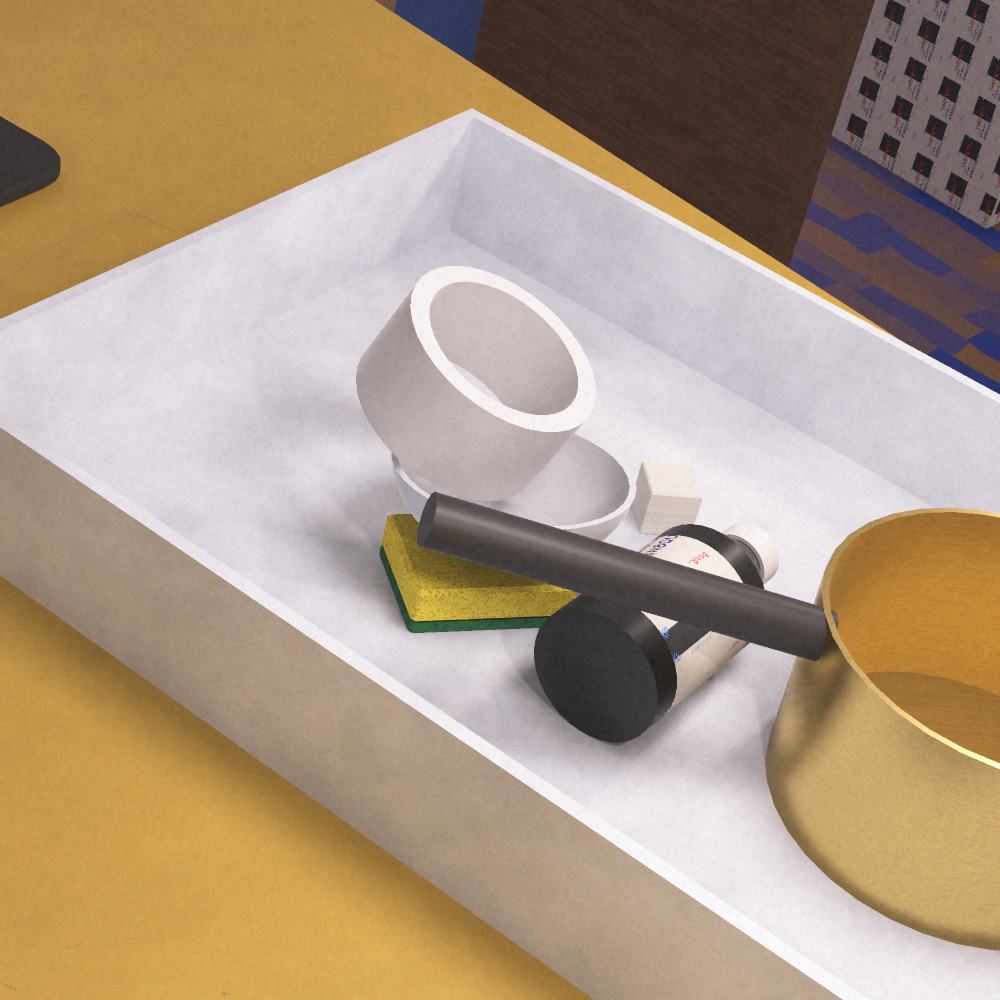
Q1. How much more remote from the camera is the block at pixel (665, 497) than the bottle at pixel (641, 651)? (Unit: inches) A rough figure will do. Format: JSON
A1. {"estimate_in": 6}

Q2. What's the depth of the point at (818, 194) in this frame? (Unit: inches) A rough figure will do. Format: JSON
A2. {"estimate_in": 137}

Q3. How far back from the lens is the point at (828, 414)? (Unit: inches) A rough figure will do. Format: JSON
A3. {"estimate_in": 47}

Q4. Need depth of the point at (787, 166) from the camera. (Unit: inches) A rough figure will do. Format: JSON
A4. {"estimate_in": 97}

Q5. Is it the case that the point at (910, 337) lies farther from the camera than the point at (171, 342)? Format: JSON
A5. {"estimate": true}

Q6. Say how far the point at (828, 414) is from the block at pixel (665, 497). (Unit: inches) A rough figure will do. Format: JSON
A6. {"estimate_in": 5}

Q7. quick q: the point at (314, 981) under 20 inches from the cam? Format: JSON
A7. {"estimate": false}

